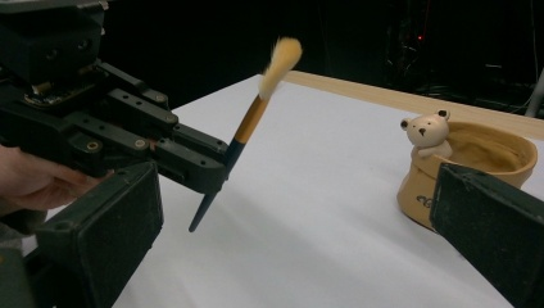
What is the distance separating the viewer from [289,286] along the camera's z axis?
22.3 centimetres

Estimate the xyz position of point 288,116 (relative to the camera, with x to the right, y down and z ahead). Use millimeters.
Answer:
(28, -63, 471)

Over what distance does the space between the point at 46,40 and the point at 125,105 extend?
0.161 ft

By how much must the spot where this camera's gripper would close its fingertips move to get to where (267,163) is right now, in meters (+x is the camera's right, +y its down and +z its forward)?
(-0.014, 0.007, 0.255)

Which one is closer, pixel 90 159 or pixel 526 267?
pixel 526 267

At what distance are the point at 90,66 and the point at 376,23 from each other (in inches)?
63.14

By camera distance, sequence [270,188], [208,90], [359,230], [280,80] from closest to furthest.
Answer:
[280,80]
[359,230]
[270,188]
[208,90]

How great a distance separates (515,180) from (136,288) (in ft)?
1.00

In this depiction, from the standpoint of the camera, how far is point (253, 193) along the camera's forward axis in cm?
32.4

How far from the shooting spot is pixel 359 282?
217 mm

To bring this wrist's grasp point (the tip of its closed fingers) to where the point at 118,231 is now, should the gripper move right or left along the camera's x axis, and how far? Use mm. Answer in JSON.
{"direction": "left", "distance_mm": 44}

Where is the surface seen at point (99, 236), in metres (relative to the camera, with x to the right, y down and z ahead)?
(-0.036, 0.017, 0.057)

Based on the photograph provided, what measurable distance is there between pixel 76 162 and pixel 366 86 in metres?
0.53

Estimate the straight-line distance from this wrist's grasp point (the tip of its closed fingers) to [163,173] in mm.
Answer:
82

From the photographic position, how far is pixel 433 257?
0.734 feet

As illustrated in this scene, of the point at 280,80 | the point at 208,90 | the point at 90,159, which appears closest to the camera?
the point at 280,80

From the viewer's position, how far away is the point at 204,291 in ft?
0.76

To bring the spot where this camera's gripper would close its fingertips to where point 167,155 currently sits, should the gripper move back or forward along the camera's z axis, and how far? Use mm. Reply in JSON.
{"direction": "forward", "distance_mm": 39}

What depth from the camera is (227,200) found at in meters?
0.32

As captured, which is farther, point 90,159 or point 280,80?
point 90,159

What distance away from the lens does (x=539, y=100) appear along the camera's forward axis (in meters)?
1.26

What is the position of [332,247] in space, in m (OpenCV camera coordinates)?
(0.055, 0.083, 0.247)

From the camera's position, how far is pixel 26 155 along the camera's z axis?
0.16 metres

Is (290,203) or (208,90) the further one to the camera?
(208,90)

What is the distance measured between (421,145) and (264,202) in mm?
167

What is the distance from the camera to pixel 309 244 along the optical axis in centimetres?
25.4
